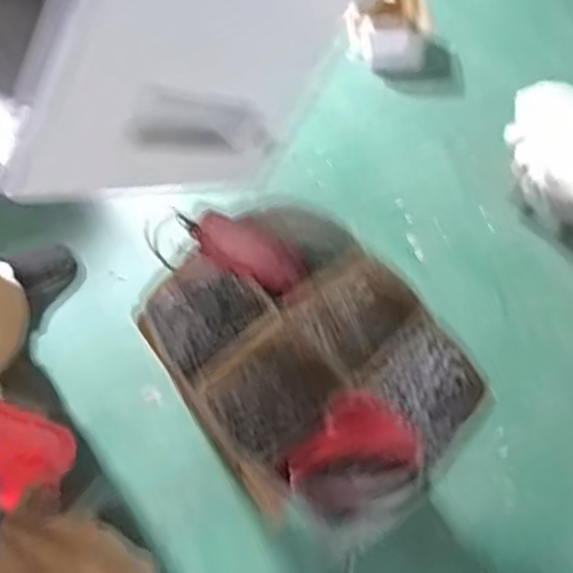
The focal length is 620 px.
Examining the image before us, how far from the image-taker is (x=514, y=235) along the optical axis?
1.31 meters

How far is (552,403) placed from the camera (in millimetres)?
1172

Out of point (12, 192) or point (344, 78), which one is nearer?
point (12, 192)

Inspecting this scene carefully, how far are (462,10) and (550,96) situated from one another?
0.59m

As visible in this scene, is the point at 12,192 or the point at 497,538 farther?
the point at 497,538

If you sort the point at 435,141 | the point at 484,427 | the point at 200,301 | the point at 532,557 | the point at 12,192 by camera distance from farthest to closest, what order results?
the point at 435,141 → the point at 484,427 → the point at 532,557 → the point at 200,301 → the point at 12,192

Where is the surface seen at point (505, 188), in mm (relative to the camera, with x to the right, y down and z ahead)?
(488, -220, 1348)

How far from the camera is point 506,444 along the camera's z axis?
1.13m

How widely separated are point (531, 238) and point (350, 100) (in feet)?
1.65

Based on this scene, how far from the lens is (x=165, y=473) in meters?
1.19

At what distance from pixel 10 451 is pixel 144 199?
53.5 cm

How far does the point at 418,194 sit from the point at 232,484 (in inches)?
28.11

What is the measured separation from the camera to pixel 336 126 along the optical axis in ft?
4.53

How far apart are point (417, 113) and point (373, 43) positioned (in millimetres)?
193

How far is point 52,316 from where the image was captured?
1.29 meters

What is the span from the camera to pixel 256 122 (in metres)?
0.61

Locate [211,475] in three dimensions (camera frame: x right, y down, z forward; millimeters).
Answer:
(-137, 349, 1174)

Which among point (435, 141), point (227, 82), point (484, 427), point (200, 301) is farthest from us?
point (435, 141)

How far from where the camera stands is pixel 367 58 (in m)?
1.44

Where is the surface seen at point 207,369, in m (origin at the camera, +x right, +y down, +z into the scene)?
(-0.091, 0.096, 0.740)

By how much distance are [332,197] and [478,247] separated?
1.110ft

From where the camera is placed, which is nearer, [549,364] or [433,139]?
[549,364]

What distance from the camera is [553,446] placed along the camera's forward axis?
1135mm
